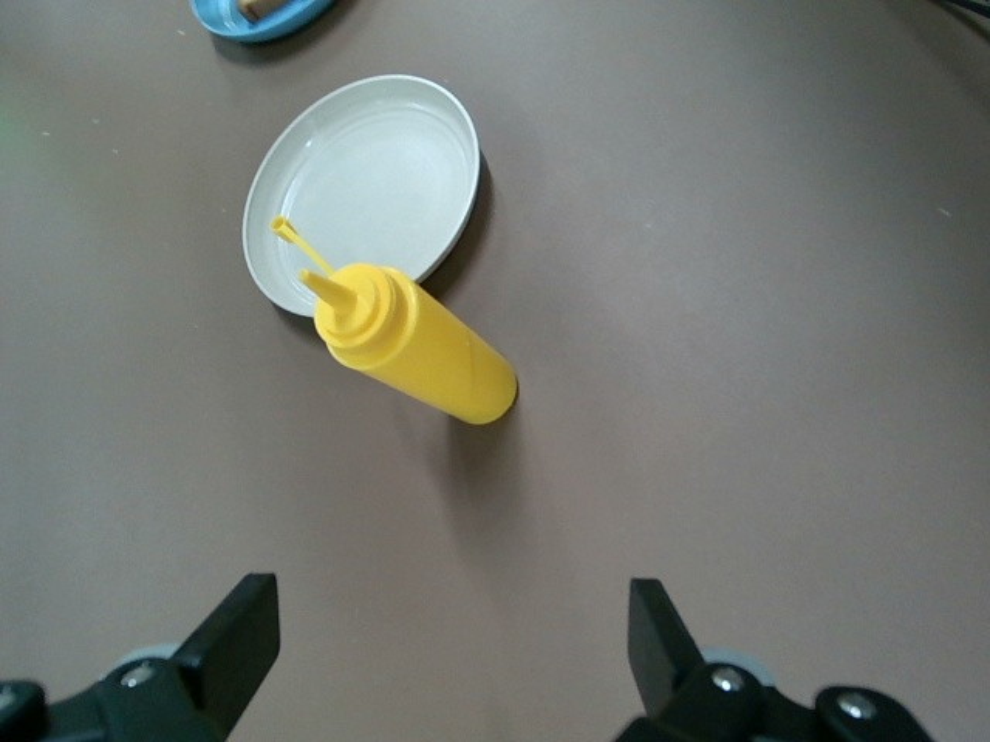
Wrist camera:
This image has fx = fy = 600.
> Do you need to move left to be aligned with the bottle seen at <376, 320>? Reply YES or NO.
YES
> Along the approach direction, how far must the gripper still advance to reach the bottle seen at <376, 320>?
88 mm
